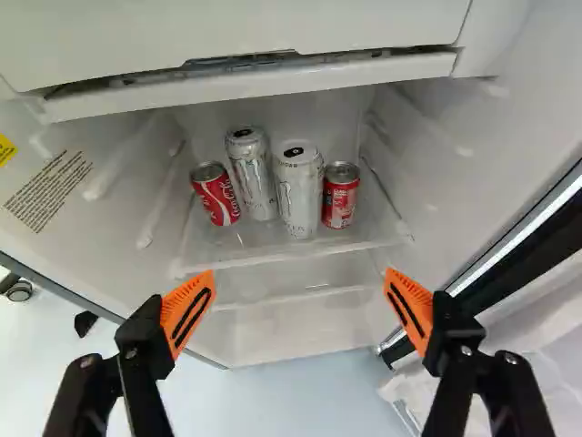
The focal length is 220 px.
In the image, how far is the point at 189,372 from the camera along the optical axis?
0.579 m

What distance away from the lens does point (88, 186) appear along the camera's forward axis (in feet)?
0.706

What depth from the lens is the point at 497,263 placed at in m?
0.232

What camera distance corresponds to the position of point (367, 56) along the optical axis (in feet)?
0.559

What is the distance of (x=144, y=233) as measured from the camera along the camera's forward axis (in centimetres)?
28.9

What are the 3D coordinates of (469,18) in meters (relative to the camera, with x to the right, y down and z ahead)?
(0.125, -0.155, 0.152)

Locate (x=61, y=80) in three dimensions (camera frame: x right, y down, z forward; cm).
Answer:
(-16.9, -10.5, 14.5)

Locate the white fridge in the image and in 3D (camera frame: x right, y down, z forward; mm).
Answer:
(272, 350), at (-77, 339, 599)

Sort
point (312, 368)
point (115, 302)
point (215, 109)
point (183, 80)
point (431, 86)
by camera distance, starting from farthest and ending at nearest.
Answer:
point (312, 368), point (215, 109), point (431, 86), point (115, 302), point (183, 80)

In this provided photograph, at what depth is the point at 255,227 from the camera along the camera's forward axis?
407 millimetres

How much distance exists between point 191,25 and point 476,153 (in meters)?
0.273

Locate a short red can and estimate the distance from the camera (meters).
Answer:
(215, 193), 0.340 meters

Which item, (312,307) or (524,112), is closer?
(524,112)

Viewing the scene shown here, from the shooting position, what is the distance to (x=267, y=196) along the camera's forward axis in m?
0.360

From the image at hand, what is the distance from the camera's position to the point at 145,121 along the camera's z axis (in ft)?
1.041

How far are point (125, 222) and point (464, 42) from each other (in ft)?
1.248

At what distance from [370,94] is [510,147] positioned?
0.311m

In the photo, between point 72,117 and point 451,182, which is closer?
point 72,117

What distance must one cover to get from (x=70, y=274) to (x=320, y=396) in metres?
0.579
